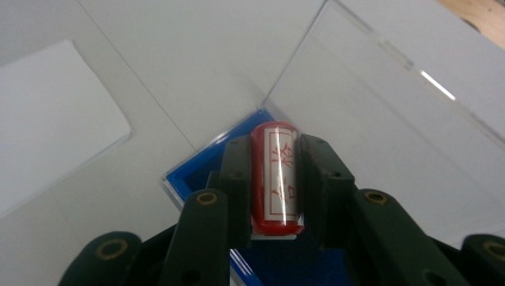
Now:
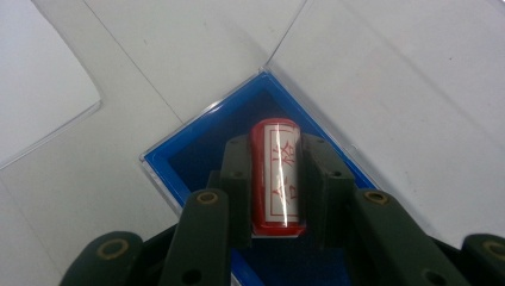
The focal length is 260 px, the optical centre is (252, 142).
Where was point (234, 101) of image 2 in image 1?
[237, 133]
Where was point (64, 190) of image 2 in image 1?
[101, 203]
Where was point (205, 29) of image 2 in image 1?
[214, 74]
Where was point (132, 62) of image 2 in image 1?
[156, 101]
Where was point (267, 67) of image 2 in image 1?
[263, 105]
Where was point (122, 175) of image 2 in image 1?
[146, 192]
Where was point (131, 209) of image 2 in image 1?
[153, 219]
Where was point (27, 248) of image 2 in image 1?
[72, 249]
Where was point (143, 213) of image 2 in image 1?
[163, 223]
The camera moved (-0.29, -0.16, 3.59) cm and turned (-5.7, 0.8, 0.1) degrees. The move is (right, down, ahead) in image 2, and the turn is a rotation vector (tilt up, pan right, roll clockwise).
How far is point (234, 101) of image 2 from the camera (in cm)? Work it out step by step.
In image 1: (237, 133)
Lens distortion: small
Corrected for the turn = (237, 133) rotated by (5.7, -0.8, -0.1) degrees = (233, 107)
Parallax in y = 107 − 101 = 6 px, too small to triangulate
Depth by eye ≈ 14.1 cm
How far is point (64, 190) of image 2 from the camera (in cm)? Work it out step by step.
In image 1: (101, 203)
Lens distortion: small
Corrected for the turn = (101, 203) rotated by (5.7, -0.8, -0.1) degrees = (99, 177)
Parallax in x = 99 − 64 = 35 px
Pixels from centre = 99 − 252 = -153 px
Depth = (focal length × move right − pixels from centre × move ahead) / parallax = (260 × (-0.29) − (-153) × 3.59) / 35 = (-75.4 − (-549.27)) / 35 = 473.87 / 35 = 13.5 cm
